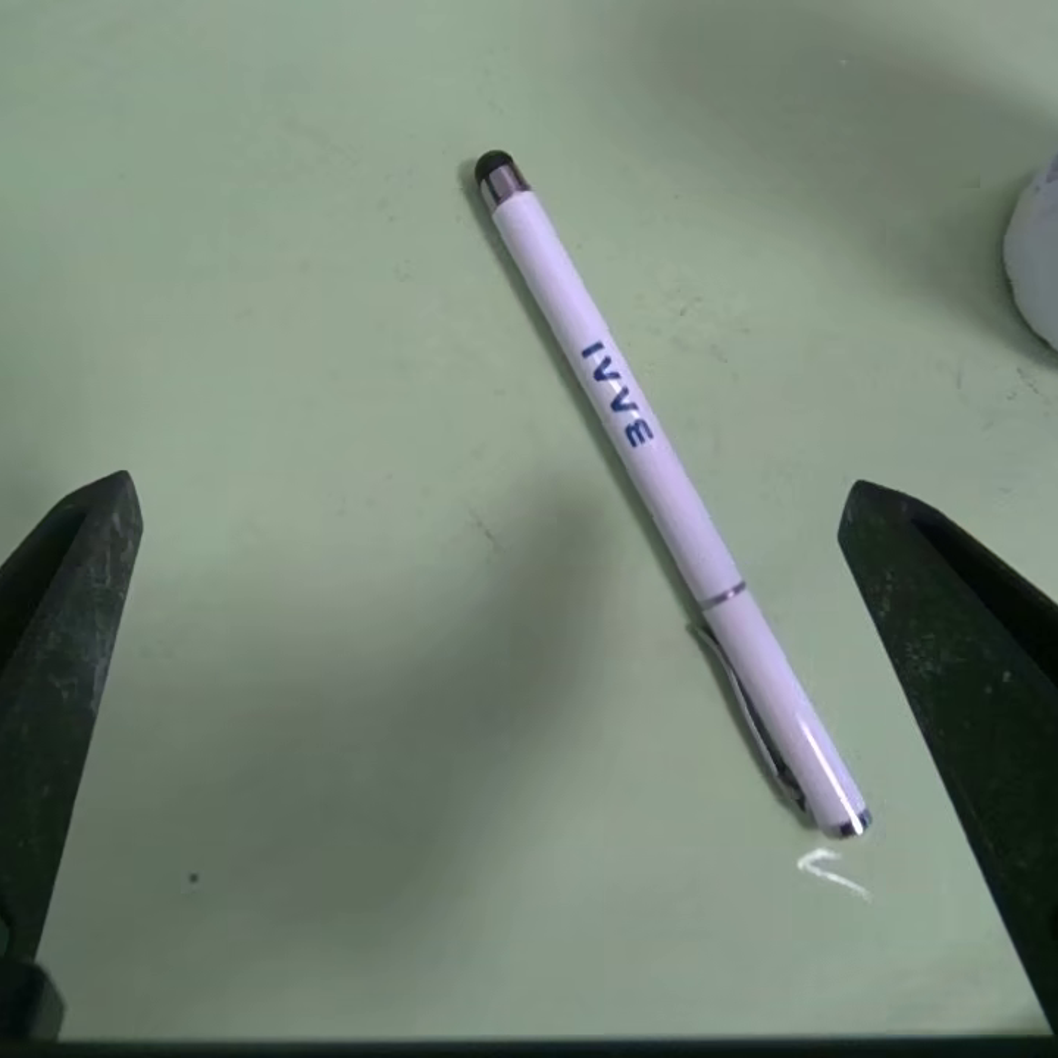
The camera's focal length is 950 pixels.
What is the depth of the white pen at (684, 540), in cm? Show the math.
Physical span ≈ 13.6 cm
Opposite edges: (479, 160), (843, 836)
Apparent span = √((843 − 479)² + (836 − 160)²) = 768 px
Depth = focal length × physical span / apparent span = 950 × 13.6 / 768 = 16.8 cm
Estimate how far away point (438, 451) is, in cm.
17.3
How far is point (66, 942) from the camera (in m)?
0.159
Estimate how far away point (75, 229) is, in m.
0.174
